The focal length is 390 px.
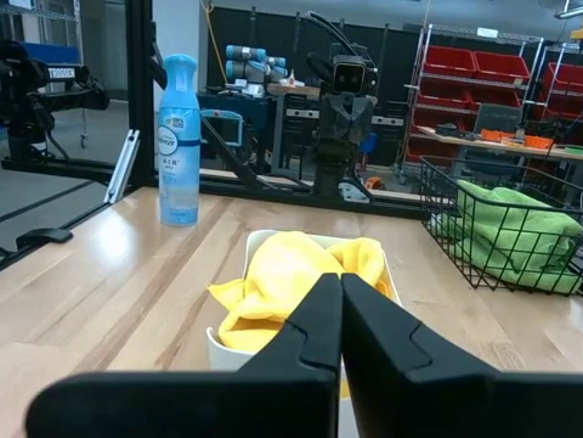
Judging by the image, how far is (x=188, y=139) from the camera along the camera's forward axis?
0.560 m

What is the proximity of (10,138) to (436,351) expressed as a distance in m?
0.913

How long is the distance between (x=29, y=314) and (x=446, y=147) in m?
3.451

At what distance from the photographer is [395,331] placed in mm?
71

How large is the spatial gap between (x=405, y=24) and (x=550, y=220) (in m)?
4.033

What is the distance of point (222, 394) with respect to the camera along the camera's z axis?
35mm

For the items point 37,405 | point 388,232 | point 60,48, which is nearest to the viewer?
point 37,405

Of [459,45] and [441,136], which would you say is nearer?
[441,136]

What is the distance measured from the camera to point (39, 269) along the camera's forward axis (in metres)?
0.450

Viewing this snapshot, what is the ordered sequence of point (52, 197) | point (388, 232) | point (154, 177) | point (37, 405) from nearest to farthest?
point (37, 405) < point (388, 232) < point (154, 177) < point (52, 197)

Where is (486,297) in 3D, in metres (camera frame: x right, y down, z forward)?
(0.244, 0.098, 0.483)

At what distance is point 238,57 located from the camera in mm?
2663

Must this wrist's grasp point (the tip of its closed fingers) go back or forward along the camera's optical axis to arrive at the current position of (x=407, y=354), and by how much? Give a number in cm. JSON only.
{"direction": "back", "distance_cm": 4.5}

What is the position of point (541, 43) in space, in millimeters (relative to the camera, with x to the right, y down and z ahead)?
(2448, -1720, 3767)

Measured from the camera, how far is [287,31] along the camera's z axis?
4036 mm

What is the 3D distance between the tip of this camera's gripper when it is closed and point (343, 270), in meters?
0.267

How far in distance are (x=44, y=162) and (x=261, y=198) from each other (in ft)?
1.439

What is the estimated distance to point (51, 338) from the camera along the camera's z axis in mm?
344

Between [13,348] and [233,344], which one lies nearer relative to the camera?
[233,344]

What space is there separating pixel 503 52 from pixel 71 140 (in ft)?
14.187

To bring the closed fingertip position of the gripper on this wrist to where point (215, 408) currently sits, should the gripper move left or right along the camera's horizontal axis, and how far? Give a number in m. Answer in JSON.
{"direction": "left", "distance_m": 0.021}

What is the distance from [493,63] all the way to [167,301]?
13.759 ft

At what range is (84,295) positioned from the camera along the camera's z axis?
412 millimetres

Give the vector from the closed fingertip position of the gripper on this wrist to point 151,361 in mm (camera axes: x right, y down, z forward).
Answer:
(-130, 99, 220)

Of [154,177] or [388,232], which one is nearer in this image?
[388,232]

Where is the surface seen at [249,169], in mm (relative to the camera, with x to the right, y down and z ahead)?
(-78, -93, 750)

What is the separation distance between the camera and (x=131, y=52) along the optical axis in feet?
2.247
